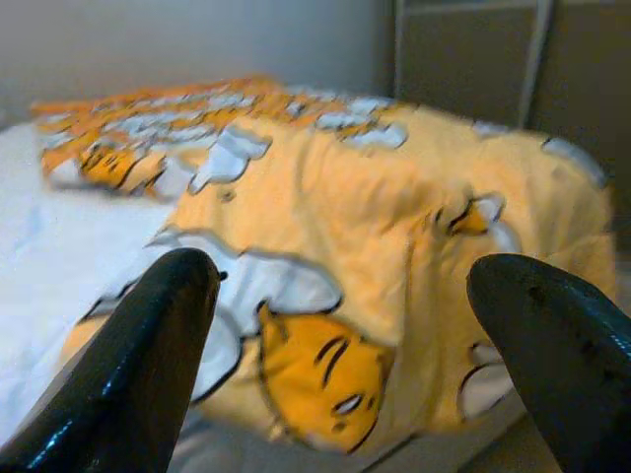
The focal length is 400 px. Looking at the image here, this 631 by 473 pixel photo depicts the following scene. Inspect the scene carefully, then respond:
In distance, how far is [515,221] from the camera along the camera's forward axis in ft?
1.757

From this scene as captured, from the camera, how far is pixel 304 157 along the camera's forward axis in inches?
20.94

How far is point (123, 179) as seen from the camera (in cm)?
62.8

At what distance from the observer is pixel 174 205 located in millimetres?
594

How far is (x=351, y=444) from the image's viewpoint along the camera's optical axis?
361 mm

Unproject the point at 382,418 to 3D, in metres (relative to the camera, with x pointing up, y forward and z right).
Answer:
(-0.180, 0.395, 0.067)

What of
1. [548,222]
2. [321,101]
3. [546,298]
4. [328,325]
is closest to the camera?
[546,298]

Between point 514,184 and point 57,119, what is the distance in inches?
47.21

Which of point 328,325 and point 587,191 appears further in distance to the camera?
point 587,191

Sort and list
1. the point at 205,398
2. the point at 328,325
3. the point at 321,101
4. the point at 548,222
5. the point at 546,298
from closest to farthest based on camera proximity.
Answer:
the point at 546,298
the point at 205,398
the point at 328,325
the point at 548,222
the point at 321,101

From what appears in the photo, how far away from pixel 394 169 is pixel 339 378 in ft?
0.786

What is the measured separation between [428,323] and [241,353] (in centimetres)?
21.9

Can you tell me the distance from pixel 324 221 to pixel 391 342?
0.154 meters

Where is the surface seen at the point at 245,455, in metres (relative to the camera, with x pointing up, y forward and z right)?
(-0.221, 0.404, -0.069)

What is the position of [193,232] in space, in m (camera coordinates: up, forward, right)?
(0.004, 0.468, -0.139)

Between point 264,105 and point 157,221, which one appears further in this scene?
point 264,105

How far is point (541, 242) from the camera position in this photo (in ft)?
1.799

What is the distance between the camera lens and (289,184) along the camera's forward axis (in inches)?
19.42

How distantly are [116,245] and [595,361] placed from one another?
21.01 inches

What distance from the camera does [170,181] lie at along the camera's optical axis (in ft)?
1.948

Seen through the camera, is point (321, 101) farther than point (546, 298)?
Yes

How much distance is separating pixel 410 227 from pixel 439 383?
0.668ft

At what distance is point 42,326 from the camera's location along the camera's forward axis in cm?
39.0
